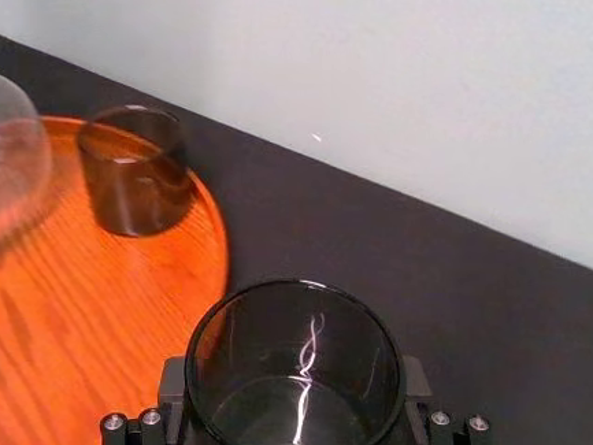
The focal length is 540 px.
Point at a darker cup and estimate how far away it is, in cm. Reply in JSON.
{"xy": [130, 147], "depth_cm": 36.0}
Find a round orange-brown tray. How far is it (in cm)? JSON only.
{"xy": [45, 332], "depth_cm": 28.0}
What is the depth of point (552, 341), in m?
0.289
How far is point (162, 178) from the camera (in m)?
0.321
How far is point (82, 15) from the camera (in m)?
0.527
